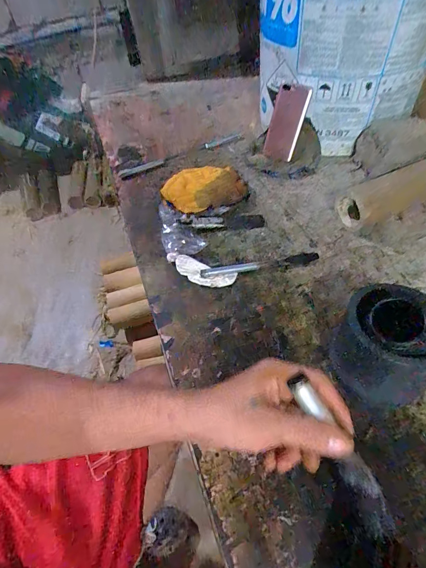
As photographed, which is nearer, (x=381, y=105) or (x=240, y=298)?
(x=240, y=298)

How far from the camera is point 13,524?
1.218 feet

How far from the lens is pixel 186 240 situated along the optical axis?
54.9 cm

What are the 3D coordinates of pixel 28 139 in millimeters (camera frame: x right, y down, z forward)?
(-798, -624, 1432)

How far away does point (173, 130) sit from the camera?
1070mm

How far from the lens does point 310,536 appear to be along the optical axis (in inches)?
11.92

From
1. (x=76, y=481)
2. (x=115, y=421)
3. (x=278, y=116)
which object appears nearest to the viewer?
(x=115, y=421)

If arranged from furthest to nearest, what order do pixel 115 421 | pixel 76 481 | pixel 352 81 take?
pixel 352 81 → pixel 76 481 → pixel 115 421

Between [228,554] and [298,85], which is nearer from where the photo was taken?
[228,554]

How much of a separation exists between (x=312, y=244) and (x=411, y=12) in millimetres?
396

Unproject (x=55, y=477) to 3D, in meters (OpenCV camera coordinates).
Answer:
(-0.193, 0.237, 0.406)

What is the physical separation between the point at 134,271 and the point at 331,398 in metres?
0.91

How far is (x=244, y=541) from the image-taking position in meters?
0.31

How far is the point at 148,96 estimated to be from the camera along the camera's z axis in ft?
3.34

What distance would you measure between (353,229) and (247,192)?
0.20 m

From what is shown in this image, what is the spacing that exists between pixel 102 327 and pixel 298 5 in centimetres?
94.9

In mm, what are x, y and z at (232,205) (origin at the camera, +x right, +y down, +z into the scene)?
(36, -147, 619)

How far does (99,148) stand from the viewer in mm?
1087

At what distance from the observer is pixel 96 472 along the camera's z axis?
425 mm

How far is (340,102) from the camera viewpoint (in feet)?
2.12

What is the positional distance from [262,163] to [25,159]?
123.1 centimetres

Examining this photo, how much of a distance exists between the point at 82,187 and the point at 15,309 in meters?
0.59

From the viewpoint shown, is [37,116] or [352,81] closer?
[352,81]
